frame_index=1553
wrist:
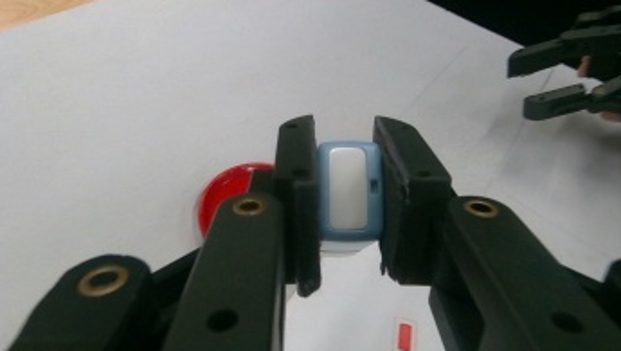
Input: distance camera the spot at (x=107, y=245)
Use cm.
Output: 22.2 centimeters
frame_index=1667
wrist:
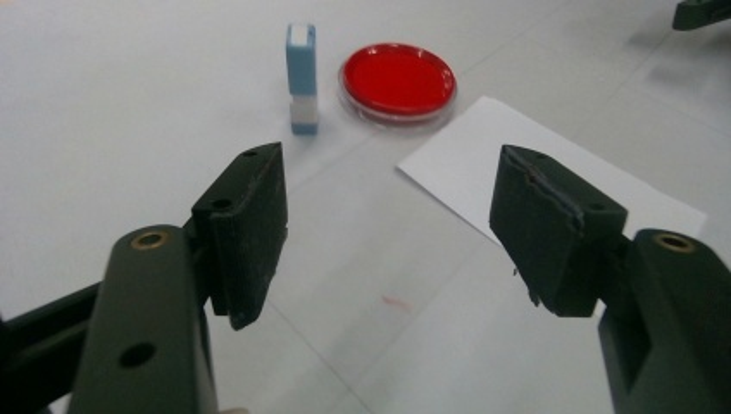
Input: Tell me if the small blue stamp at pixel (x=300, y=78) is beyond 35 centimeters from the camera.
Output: nope
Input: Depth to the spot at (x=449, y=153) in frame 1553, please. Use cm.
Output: 31.9 centimeters
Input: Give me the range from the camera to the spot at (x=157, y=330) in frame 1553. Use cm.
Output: 6.5 centimeters
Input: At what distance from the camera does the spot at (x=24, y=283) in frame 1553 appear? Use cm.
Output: 20.2 centimeters
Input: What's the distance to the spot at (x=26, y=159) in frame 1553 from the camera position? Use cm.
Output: 24.9 centimeters
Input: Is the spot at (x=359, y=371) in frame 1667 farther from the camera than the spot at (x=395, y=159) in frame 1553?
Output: yep
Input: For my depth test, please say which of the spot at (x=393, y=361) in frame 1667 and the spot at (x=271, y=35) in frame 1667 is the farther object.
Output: the spot at (x=271, y=35) in frame 1667
